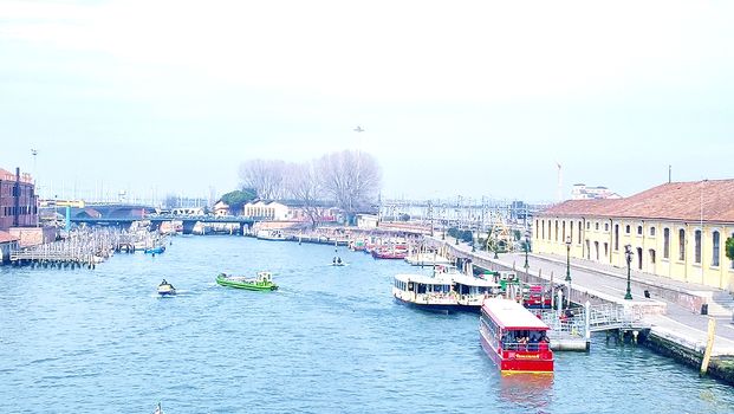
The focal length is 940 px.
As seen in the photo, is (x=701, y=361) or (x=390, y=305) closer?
(x=701, y=361)

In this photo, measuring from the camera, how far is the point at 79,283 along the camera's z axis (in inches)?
3000

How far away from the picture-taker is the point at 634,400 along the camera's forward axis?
33344 millimetres

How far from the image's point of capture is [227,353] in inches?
1704

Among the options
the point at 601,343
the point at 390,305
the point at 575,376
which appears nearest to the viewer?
the point at 575,376

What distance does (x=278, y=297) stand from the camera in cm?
6688

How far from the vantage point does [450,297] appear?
57844 mm

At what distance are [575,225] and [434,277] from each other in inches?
721

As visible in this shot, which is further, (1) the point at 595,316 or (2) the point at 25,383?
(1) the point at 595,316

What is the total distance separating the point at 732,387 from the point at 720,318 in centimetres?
980

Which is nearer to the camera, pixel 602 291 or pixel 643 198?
pixel 602 291

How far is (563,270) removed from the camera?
65188 mm

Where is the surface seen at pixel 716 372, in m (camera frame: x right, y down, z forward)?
(12.87, 6.07, 34.75)

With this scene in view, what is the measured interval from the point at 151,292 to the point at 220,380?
33149 millimetres

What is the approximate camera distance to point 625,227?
63938 mm

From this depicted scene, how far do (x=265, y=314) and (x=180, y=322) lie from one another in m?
6.04

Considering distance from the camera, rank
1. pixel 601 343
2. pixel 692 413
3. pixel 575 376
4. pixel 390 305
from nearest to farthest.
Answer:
pixel 692 413
pixel 575 376
pixel 601 343
pixel 390 305

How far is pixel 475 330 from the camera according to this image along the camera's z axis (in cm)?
5078

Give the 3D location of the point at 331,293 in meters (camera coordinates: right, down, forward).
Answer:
(-2.60, 6.37, 69.25)

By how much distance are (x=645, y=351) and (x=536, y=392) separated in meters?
8.69

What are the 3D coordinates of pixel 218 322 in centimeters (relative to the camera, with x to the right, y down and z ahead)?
(-845, 654, 5356)

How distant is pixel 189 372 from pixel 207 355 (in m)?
3.78

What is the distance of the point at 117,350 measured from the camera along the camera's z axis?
43.8m
